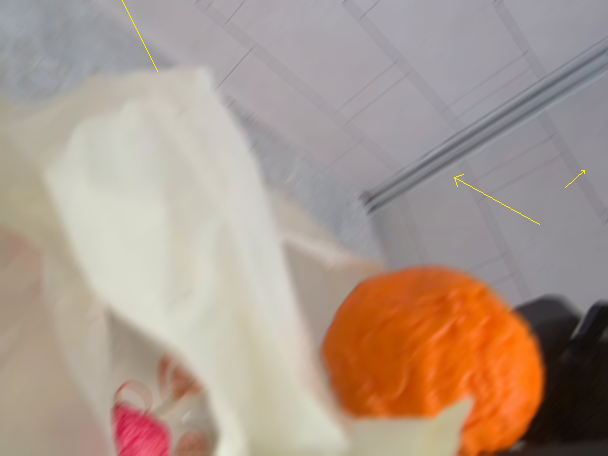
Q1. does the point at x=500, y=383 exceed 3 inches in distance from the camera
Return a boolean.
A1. true

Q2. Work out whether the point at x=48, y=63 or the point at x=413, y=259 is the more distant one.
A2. the point at x=413, y=259

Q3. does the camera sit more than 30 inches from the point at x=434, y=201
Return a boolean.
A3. true

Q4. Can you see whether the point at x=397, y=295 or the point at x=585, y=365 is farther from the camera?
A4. the point at x=585, y=365

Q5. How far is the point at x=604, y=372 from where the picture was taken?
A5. about 8.3 inches

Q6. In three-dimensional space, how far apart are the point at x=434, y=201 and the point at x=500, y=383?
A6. about 36.1 inches

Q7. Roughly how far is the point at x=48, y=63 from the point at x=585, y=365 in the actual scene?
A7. about 18.6 inches

